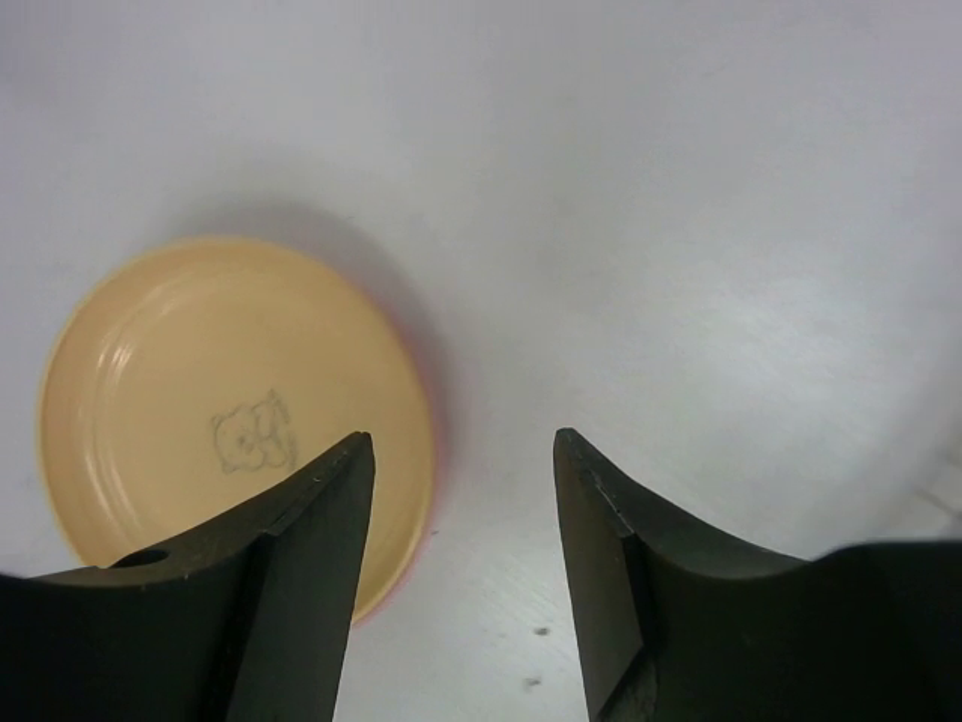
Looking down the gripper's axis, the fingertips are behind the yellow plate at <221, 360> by 4.0in.
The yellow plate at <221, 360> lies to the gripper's left.
